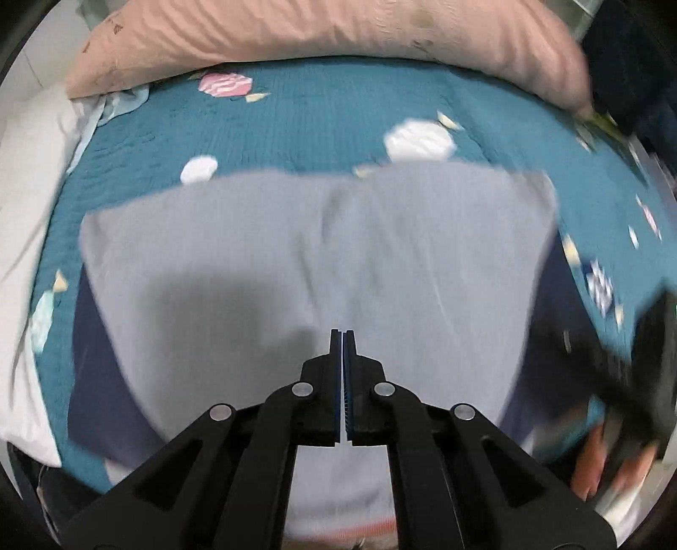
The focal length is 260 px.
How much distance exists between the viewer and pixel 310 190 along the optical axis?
21.4 cm

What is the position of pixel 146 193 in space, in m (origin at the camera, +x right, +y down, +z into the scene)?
(-0.211, -0.088, 0.217)

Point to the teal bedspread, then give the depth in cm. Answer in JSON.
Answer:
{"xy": [338, 114], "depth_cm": 26.3}

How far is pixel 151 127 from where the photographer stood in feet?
0.836

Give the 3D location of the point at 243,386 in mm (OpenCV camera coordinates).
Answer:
(-65, 77, 156)

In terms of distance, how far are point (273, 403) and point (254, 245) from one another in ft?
0.471

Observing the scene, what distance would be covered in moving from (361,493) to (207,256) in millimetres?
217

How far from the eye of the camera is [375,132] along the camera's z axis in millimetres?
251

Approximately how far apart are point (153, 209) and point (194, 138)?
0.115 metres

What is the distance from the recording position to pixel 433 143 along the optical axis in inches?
9.80

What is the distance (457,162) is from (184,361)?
0.308m

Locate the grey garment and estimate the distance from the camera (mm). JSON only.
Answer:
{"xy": [317, 253], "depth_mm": 193}

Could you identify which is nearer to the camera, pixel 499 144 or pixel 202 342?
pixel 202 342

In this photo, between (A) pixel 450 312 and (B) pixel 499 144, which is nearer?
(A) pixel 450 312

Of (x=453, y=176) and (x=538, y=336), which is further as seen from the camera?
(x=453, y=176)

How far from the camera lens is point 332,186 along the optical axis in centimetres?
21.4

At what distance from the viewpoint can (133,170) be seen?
0.756 feet

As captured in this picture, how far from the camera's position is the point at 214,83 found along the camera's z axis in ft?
0.936

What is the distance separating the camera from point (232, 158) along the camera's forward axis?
0.768 ft
